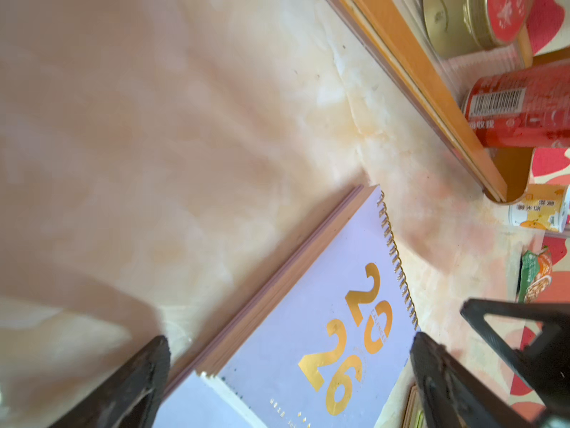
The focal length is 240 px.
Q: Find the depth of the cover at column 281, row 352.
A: I'd say 4.8 inches.
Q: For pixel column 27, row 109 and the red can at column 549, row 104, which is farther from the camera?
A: It would be the red can at column 549, row 104.
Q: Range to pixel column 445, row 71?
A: Depth: 8.5 inches.
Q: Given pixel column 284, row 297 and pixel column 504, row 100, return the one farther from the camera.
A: Looks like pixel column 504, row 100.
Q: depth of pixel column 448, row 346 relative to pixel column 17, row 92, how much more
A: Looks like 9.4 inches.
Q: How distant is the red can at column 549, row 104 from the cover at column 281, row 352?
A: Around 10.3 inches, point to point.
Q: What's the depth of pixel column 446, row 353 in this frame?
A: It's 3.1 inches away.
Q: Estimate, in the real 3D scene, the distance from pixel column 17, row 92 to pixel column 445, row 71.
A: I get 11.1 inches.
